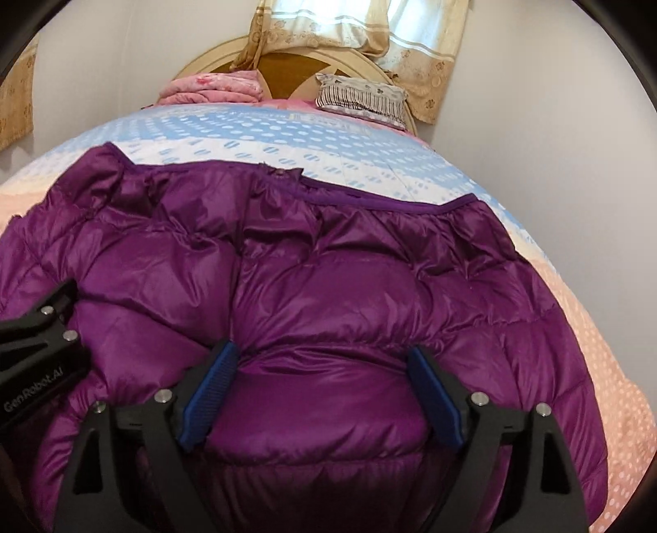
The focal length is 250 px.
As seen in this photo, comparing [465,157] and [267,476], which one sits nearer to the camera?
[267,476]

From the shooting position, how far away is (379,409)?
0.079m

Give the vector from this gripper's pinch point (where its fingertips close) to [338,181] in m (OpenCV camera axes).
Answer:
(0.024, -0.178, 0.214)

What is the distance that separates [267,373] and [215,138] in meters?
0.495

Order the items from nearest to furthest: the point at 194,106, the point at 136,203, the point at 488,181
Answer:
the point at 136,203 < the point at 194,106 < the point at 488,181

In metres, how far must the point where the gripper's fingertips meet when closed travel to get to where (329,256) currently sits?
0.048

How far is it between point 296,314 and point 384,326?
3.8 cm

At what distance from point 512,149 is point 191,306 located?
1.930 meters

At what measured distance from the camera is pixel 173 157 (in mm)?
322

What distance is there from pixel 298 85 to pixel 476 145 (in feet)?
4.576

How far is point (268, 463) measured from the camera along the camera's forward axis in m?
0.063

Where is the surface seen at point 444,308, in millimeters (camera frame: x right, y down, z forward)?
(65, 16, 122)

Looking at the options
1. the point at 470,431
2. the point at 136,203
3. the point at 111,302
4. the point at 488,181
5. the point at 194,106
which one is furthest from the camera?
the point at 488,181

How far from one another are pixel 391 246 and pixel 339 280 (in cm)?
4.7

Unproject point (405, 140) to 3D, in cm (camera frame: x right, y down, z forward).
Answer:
(35.1, -58.1, 89.6)

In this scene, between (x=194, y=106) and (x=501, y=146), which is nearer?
(x=194, y=106)

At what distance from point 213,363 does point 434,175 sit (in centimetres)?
62.9

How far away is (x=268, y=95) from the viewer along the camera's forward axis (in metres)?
1.305

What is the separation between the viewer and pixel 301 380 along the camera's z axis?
8.7 cm

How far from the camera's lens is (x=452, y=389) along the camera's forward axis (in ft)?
0.229

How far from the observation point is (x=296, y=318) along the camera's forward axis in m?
0.100

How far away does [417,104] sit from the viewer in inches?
53.19

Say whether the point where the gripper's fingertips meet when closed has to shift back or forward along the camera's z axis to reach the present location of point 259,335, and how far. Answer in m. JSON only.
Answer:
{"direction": "back", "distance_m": 0.033}

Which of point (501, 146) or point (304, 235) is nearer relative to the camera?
point (304, 235)

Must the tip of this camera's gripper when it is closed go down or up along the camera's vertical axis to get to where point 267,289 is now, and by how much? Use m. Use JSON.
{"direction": "up", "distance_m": 0.032}

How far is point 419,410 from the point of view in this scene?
3.15 inches

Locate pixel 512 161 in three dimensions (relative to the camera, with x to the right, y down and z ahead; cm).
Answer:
(128.3, -79.3, 117.8)
